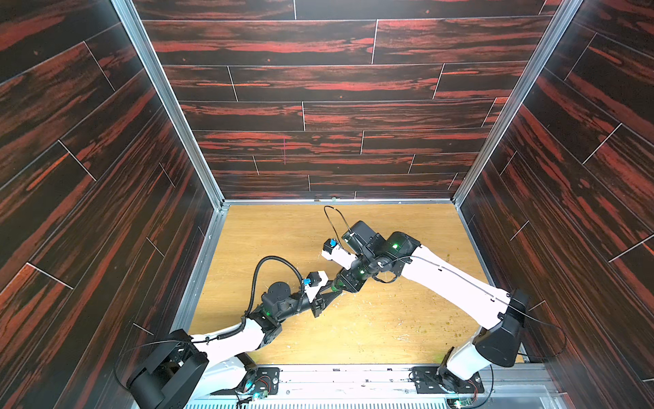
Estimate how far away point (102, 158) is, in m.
0.616
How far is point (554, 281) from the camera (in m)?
0.732
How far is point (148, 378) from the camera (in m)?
0.430
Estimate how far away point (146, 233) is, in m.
0.776
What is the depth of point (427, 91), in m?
0.840
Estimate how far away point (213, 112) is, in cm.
90.6
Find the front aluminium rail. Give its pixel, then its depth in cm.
(301, 386), 74.9 cm
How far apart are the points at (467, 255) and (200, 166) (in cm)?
118.2
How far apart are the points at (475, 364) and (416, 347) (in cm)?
27.4
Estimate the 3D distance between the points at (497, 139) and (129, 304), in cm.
136.7
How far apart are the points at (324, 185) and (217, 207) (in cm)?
54.7
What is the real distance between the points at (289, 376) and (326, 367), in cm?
11.8
